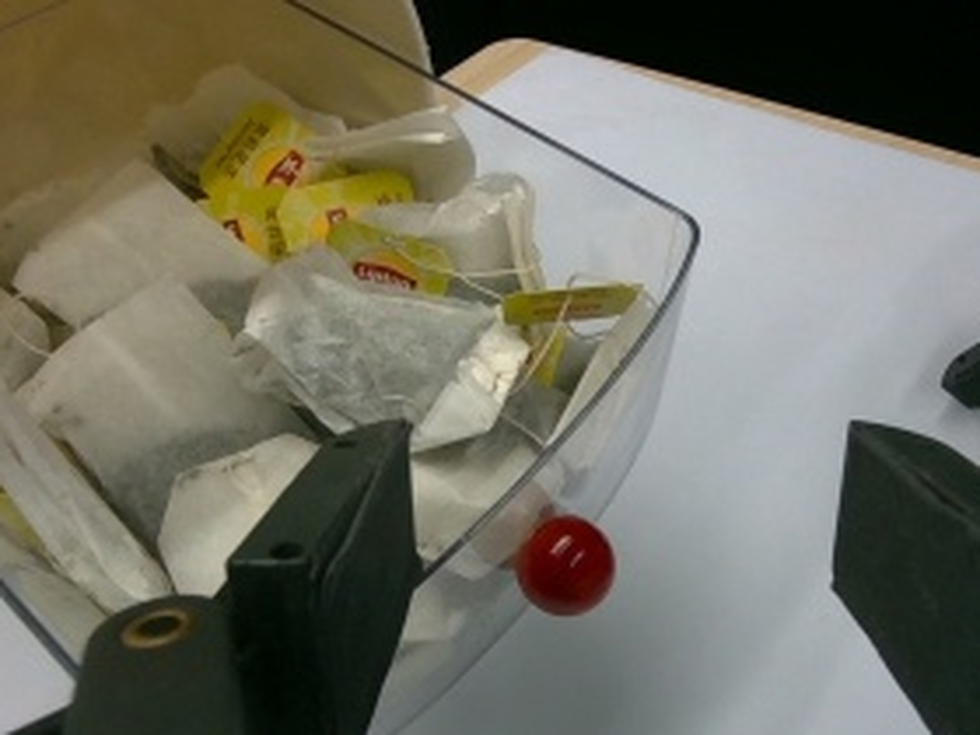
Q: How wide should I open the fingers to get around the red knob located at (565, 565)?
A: 1.7cm.
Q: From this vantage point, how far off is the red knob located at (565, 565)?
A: 12.8cm.
